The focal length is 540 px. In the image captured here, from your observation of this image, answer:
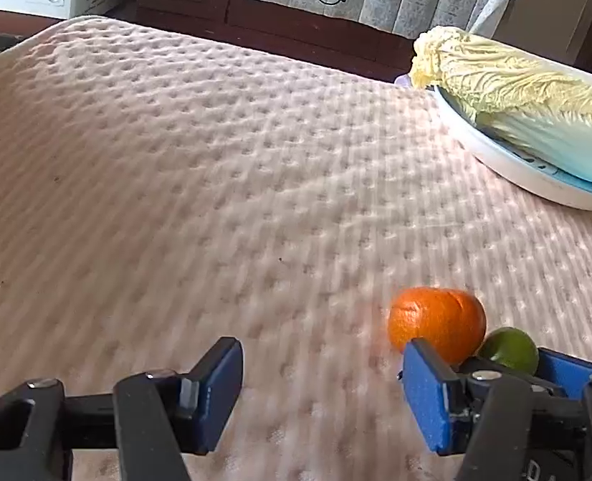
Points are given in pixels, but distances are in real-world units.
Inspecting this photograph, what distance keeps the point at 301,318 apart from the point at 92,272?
9.0 centimetres

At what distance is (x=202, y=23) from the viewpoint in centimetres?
164.1

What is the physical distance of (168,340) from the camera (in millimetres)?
198

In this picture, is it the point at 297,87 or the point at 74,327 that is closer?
the point at 74,327

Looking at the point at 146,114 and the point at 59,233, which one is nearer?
the point at 59,233

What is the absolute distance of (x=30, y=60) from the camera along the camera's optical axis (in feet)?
1.14

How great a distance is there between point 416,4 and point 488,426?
165.8cm

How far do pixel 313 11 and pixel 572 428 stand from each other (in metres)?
1.66

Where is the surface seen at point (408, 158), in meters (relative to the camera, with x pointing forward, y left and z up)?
(0.355, -0.076, 0.056)

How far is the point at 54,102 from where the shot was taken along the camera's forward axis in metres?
0.31

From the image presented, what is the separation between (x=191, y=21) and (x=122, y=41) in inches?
53.72

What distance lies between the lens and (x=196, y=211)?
262mm

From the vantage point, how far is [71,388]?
16.9 centimetres

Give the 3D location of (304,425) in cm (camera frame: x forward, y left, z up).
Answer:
(18.1, -0.2, -6.5)

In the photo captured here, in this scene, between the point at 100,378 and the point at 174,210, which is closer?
the point at 100,378

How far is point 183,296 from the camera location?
21.6 centimetres

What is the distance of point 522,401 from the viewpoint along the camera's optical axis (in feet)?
0.30

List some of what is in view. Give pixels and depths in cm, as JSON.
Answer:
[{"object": "mandarin", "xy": [437, 322], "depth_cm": 19.7}]
